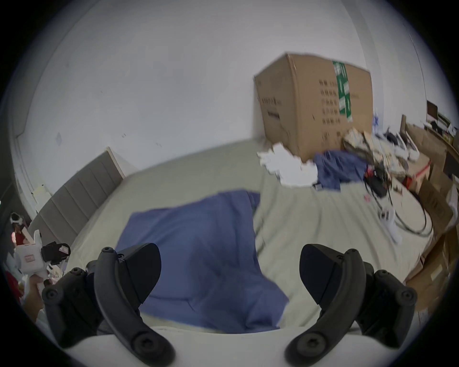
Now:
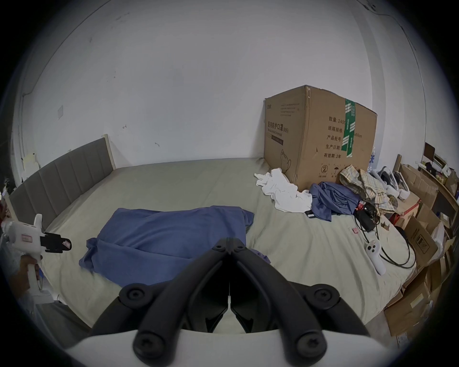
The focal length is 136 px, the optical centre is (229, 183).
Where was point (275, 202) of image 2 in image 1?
[281, 179]
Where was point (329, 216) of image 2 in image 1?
[338, 185]
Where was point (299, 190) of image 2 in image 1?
[303, 161]
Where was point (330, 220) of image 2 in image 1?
[339, 189]
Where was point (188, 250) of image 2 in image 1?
[200, 239]
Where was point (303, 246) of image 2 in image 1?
[313, 220]
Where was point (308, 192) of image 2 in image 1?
[312, 162]
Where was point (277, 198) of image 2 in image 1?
[281, 174]
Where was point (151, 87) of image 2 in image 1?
[139, 92]
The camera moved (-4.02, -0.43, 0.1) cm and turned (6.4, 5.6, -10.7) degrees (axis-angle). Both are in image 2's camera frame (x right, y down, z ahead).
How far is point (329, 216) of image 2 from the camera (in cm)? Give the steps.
Same point in image 1: (338, 185)
Lens distortion: too large to triangulate
Estimated depth ~ 43.5 cm
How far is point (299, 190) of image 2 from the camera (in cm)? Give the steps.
Same point in image 1: (303, 161)
Lens distortion: too large to triangulate
Estimated depth ~ 58.7 cm
